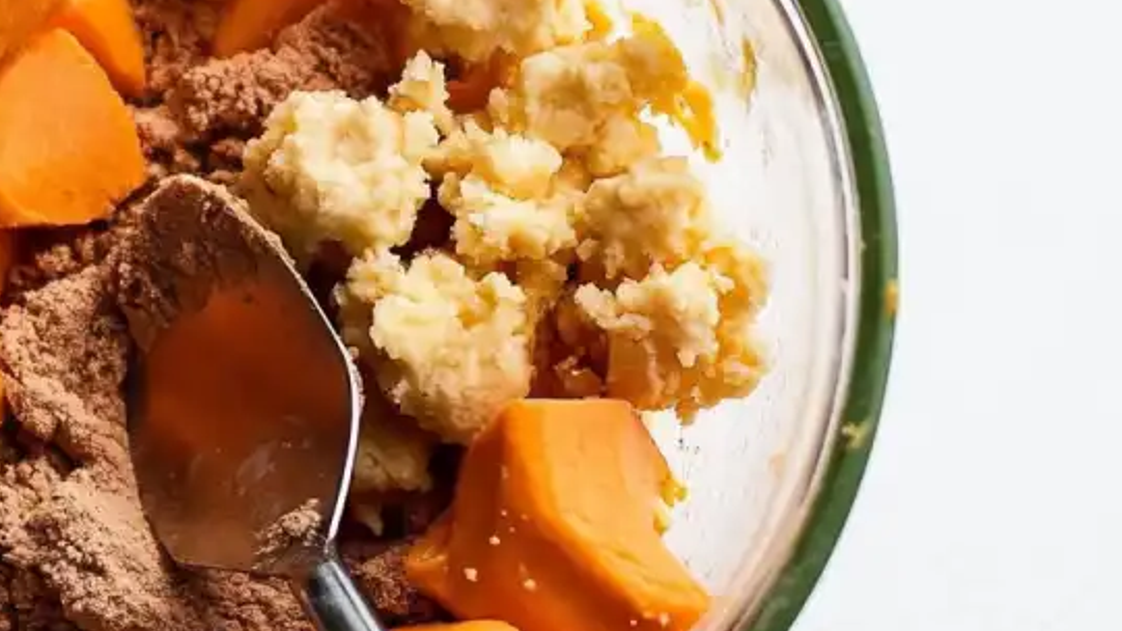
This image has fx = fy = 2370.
- Tell me how wide the stainless steel spoon head is.
1) 0.021 metres
2) 0.037 metres
- 2
- Tell me how wide the butter crumble clump at 672,331 is.
1) 0.018 metres
2) 0.056 metres
3) 0.031 metres
4) 0.100 metres
- 3
- How long is the stainless steel spoon head please?
1) 0.105 metres
2) 0.043 metres
3) 0.067 metres
- 3
- Estimate depth: the butter crumble clump at 672,331.
1) 0.381 metres
2) 0.083 metres
3) 0.178 metres
- 1
